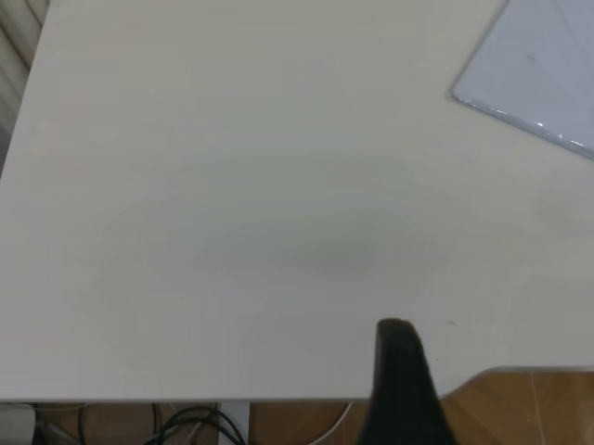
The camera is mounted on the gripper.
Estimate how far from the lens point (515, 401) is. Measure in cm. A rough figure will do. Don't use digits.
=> one hundred thirty-one centimetres
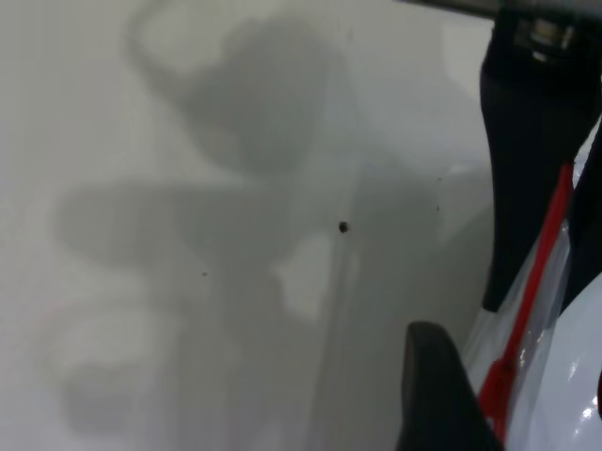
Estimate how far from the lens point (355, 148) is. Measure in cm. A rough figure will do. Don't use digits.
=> twenty-five centimetres
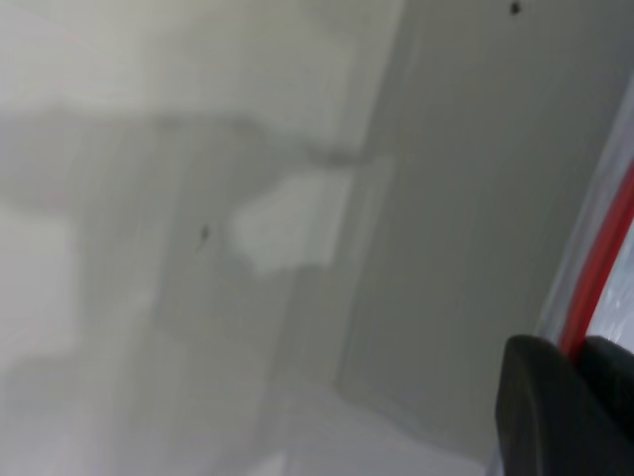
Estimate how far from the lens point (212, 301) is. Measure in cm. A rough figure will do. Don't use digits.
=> twenty-one centimetres
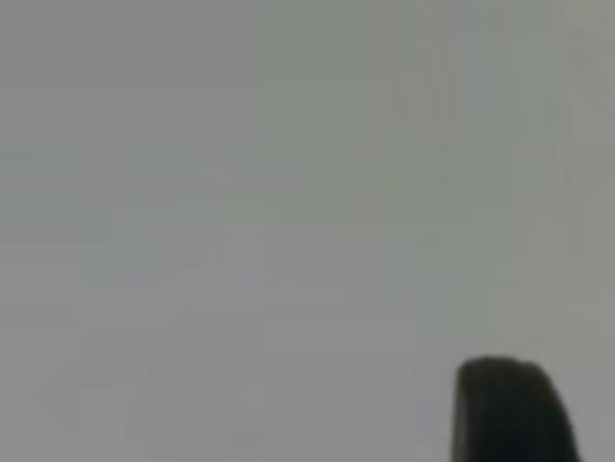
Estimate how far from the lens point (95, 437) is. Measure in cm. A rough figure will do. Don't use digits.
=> fifty-two centimetres
